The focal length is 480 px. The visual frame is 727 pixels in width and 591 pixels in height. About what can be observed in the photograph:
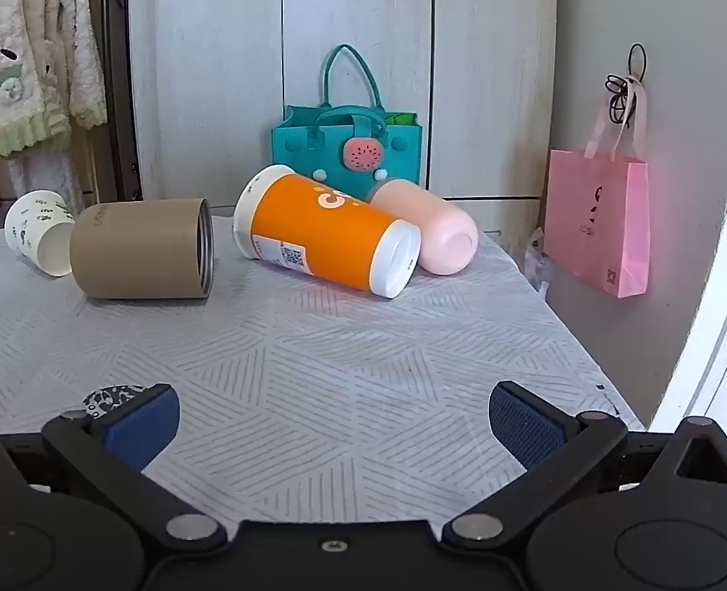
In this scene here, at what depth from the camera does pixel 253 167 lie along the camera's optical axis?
3.566 feet

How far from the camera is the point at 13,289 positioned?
354 mm

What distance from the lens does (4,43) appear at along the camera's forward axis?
0.577 meters

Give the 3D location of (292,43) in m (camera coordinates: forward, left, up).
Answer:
(0.969, 0.153, 0.562)

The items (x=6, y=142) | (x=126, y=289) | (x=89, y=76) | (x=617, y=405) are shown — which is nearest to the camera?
(x=617, y=405)

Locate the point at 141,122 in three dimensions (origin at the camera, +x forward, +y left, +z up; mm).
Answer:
(981, 508, 397)

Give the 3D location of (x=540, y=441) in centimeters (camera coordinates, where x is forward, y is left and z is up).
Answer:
(10.0, -4.0, -3.2)

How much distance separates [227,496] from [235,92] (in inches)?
39.09

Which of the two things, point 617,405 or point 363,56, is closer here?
point 617,405

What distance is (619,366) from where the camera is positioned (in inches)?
36.98

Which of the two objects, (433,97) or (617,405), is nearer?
(617,405)

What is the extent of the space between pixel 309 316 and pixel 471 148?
96.0 cm

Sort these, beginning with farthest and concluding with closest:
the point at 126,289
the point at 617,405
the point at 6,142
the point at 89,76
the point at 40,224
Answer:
the point at 89,76
the point at 6,142
the point at 40,224
the point at 126,289
the point at 617,405

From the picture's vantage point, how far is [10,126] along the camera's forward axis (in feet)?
2.108

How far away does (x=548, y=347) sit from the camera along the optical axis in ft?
1.068

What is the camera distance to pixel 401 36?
100.3 centimetres

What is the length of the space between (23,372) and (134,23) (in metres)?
0.942

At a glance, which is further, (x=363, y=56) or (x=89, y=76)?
(x=363, y=56)

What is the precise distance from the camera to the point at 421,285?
1.310ft

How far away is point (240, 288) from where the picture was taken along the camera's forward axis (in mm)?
378

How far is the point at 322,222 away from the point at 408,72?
0.841 m

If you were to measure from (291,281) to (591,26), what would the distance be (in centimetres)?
103.6

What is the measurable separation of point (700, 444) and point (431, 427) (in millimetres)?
185
